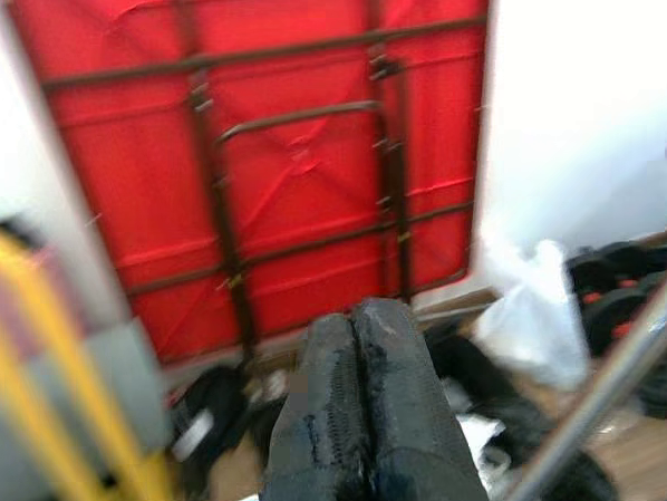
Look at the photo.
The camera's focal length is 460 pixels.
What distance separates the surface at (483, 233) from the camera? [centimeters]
128.0 cm
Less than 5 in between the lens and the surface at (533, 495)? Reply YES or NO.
NO
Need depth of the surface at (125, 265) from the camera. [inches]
35.9 in
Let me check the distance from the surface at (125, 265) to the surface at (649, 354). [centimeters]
89.7 cm
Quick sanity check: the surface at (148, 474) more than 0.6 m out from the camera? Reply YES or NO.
YES
